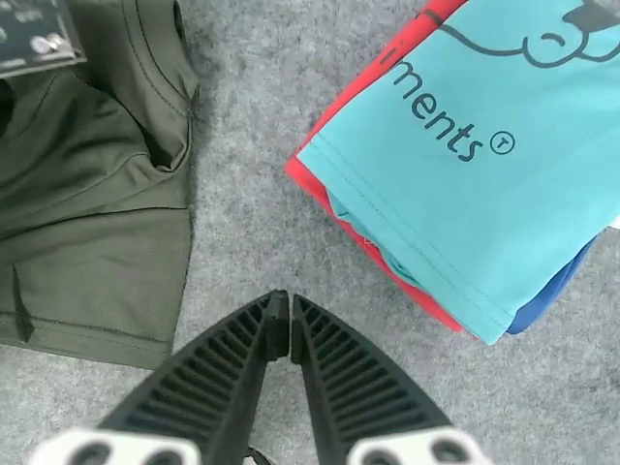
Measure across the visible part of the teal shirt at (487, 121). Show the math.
Real span ≈ 12.6 cm
Opposite edges: (415, 49), (598, 232)
Span in pixels = √((598 - 415)² + (232 - 49)²) = 259 px
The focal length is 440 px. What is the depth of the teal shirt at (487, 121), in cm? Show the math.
Distance = focal length · real span / span in pixels = 440 · 12.6 / 259 = 21.4 cm
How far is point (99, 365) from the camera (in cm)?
26.9
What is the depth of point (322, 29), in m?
0.266
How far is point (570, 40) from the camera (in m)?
0.212
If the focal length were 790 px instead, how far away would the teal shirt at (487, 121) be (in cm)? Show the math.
Distance = focal length · real span / span in pixels = 790 · 12.6 / 259 = 38.4 cm
